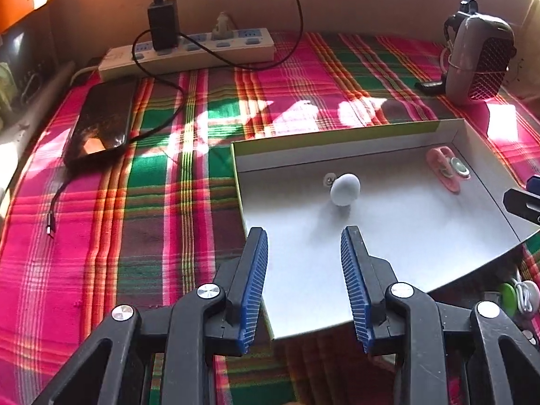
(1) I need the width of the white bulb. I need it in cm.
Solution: 2.4 centimetres.
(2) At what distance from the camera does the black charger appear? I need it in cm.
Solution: 33.0 centimetres.
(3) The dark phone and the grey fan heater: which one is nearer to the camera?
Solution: The dark phone.
